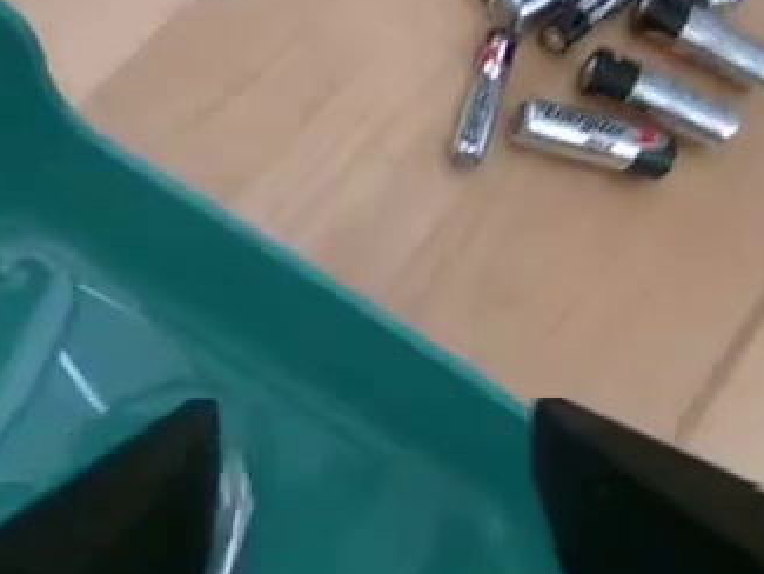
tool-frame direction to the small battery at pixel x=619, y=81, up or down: Up.
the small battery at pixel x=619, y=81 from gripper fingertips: 17 cm.
